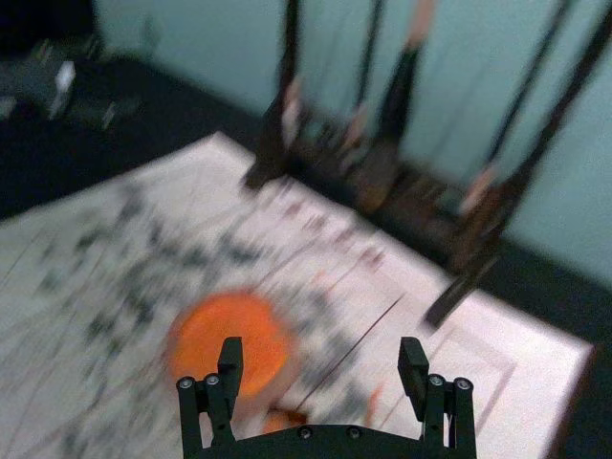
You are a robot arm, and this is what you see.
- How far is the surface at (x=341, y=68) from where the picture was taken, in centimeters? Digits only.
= 47.0
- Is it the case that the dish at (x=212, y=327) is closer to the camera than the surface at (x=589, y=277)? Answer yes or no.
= Yes.
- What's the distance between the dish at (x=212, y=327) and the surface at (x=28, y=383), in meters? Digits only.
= 0.131
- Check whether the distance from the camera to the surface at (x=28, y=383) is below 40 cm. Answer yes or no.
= Yes.
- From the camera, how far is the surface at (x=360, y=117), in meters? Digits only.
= 0.325
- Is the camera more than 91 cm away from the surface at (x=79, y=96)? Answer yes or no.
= No.
